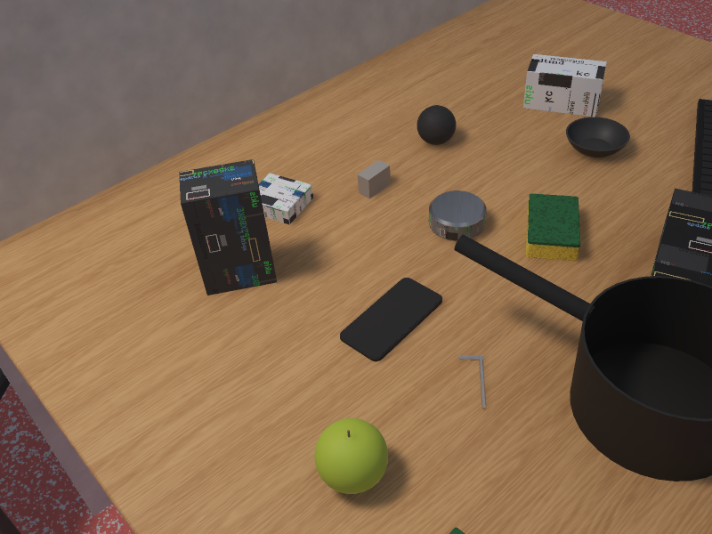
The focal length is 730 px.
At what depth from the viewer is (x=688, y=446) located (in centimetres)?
73.4

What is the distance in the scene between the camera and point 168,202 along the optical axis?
119.6 cm

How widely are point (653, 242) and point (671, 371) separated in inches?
9.48

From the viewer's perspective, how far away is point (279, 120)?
135.6 centimetres

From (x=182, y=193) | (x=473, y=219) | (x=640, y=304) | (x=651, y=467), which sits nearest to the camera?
(x=651, y=467)

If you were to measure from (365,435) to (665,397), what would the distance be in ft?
1.195

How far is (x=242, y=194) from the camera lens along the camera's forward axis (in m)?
0.928

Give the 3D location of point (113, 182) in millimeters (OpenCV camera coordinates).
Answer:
(-410, -142, 1237)

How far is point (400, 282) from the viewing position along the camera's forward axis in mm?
1016

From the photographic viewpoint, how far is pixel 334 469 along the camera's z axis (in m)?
0.753

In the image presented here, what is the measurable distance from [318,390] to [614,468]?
13.81 inches

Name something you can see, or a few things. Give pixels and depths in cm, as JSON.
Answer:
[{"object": "block", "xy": [374, 179], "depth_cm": 115.4}, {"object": "pot", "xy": [642, 360], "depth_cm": 89.6}, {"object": "box", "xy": [227, 226], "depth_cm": 95.7}]

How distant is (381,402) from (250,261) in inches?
10.83

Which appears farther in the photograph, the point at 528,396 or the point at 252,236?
the point at 252,236

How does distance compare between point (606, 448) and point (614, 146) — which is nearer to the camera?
point (606, 448)

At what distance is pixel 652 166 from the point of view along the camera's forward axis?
3.883 ft

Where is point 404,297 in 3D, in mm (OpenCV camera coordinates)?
(66, 42, 994)

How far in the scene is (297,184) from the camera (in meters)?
1.162
